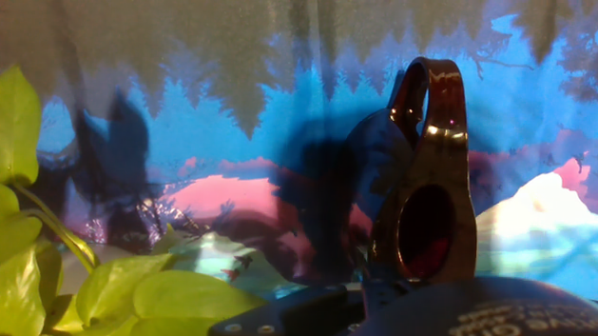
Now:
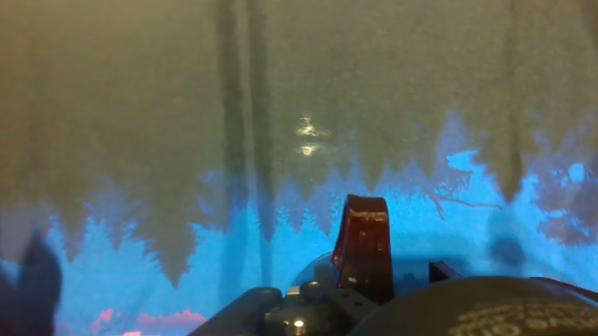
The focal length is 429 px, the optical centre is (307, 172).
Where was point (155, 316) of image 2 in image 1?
[233, 162]
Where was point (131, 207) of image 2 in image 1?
[205, 68]
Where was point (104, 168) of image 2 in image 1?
[175, 30]
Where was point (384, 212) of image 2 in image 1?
[458, 73]
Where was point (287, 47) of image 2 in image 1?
out of view
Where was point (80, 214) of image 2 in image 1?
[158, 75]
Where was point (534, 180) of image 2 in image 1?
[563, 42]
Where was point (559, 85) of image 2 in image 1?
out of view
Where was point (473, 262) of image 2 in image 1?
[504, 116]
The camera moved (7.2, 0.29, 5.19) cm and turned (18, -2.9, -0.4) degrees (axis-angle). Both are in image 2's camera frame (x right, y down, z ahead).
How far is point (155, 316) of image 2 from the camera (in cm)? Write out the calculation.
Match in image 1: (233, 162)
Lens distortion: small
With the camera's turn undone = (233, 162) rotated by (-18, 2.9, 0.4) degrees = (252, 300)
Disparity in x = 252 - 155 = 97 px
Pixels from centre = 252 - 307 = -55 px
Depth = (focal length * move right - pixels from centre * move ahead) / disparity = (429 * 7.2 - (-55) * 5.19) / 97 = (3088.8 - (-285.45)) / 97 = 3374.25 / 97 = 34.8 cm
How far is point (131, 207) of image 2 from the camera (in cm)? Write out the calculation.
Match in image 1: (205, 68)
Lens distortion: small
With the camera's turn undone = (205, 68) rotated by (-18, 2.9, 0.4) degrees = (230, 205)
Disparity in x = 230 - 131 = 99 px
Pixels from centre = 230 - 307 = -77 px
Depth = (focal length * move right - pixels from centre * move ahead) / disparity = (429 * 7.2 - (-77) * 5.19) / 99 = (3088.8 - (-399.63)) / 99 = 3488.43 / 99 = 35.2 cm
